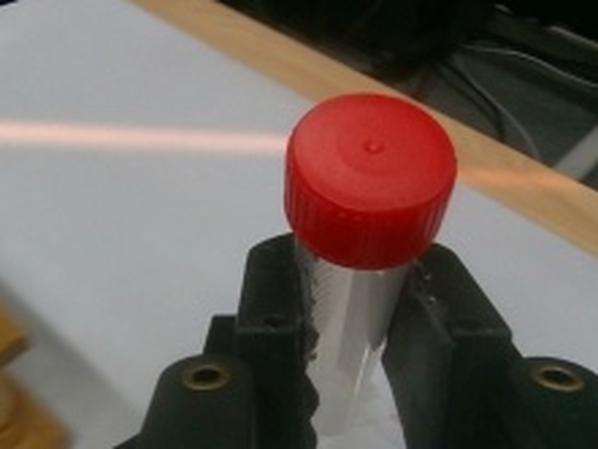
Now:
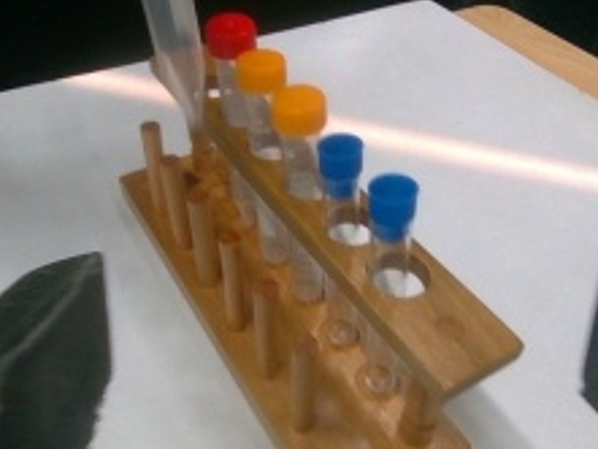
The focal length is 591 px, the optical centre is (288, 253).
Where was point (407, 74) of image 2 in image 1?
[56, 62]
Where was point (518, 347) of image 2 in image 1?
[18, 338]
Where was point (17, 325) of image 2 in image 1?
on the gripper
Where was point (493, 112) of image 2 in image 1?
[142, 90]
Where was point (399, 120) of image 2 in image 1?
[42, 112]
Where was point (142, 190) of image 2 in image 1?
out of view
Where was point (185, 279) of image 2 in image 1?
out of view
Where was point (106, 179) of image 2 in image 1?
out of view
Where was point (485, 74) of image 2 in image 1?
[138, 52]
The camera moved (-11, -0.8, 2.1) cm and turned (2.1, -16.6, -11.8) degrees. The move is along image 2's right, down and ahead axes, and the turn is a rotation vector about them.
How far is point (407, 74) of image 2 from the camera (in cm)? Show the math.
In image 1: (56, 62)
Lens distortion: small
With the camera's turn undone = (56, 62) rotated by (-2.1, 16.6, 11.8) degrees = (276, 72)
Shift in x = 276 - 407 = -131 px
Pixels from centre = 276 - 288 = -12 px
Depth = (focal length * move right - pixels from centre * move ahead) / shift = (591 * (-11) - (-12) * 2.1) / (-131) = (-6501 - (-25.2)) / (-131) = -6475.8 / (-131) = 49.4 cm
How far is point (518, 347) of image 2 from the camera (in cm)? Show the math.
In image 1: (18, 338)
Lens distortion: small
With the camera's turn undone = (18, 338) rotated by (-2.1, 16.6, 11.8) degrees = (191, 316)
Shift in x = 191 - 518 = -327 px
Pixels from centre = 191 - 288 = -97 px
Depth = (focal length * move right - pixels from centre * move ahead) / shift = (591 * (-11) - (-97) * 2.1) / (-327) = (-6501 - (-203.7)) / (-327) = -6297.3 / (-327) = 19.3 cm
